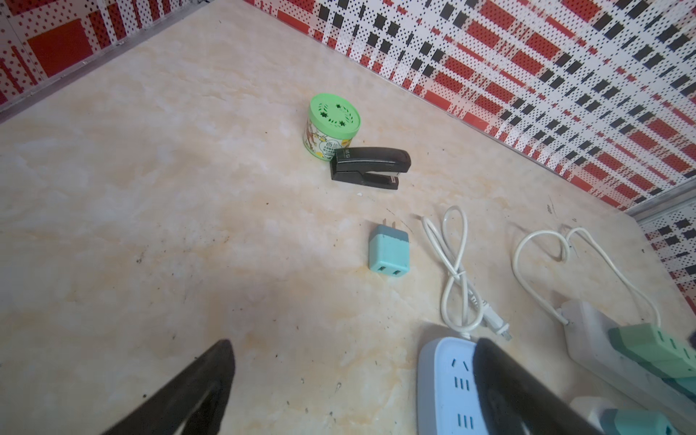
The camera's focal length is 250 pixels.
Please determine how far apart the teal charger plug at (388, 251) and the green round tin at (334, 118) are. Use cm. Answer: About 17cm
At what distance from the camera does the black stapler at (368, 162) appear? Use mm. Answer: About 309mm
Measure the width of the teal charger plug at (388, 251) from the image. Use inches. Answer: About 2in
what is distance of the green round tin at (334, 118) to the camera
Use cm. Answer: About 31cm
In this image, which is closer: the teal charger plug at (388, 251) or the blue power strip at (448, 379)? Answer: The blue power strip
